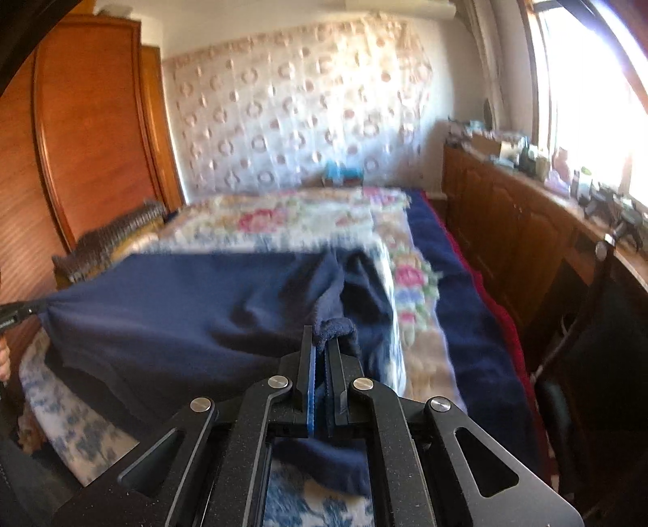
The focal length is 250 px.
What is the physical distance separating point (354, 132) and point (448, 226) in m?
1.078

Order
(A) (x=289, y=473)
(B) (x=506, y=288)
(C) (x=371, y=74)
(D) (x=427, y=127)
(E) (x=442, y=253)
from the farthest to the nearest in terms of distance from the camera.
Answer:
(D) (x=427, y=127), (C) (x=371, y=74), (B) (x=506, y=288), (E) (x=442, y=253), (A) (x=289, y=473)

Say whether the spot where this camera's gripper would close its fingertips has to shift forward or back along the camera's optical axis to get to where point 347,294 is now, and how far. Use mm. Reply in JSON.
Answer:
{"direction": "forward", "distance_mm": 148}

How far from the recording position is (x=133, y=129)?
2.975 feet

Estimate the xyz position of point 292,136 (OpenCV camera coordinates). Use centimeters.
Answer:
(-20.5, -107.2, 181.9)

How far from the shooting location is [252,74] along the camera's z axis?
4.930ft

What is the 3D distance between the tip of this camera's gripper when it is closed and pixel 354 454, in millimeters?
99

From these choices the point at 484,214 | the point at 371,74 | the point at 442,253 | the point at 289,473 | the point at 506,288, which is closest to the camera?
the point at 289,473

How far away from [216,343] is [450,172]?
2.048 m

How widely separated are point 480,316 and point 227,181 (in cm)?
217.4

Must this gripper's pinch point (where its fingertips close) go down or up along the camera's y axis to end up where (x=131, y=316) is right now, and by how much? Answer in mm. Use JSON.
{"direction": "down", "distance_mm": 27}

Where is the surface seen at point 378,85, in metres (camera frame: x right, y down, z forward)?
(0.467, -1.407, 1.492)

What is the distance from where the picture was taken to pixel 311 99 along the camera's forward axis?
1627 mm

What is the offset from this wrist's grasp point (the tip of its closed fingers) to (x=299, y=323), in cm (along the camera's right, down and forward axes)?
(-1.9, 1.7, 11.5)

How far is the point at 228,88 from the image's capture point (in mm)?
1572

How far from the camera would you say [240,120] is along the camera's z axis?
5.705 feet

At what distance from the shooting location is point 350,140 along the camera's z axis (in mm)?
1799

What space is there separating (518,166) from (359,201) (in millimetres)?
1033

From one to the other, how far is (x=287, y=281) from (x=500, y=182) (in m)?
1.354

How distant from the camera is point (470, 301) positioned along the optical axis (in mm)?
597

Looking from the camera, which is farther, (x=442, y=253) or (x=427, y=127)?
(x=427, y=127)

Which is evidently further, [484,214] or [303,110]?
[303,110]

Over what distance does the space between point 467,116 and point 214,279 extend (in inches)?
88.39

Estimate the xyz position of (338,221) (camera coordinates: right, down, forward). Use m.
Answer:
(0.094, -0.211, 1.093)

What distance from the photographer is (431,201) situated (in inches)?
72.24

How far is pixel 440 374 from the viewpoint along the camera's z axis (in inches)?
17.42

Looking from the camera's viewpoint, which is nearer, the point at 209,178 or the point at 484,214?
the point at 484,214
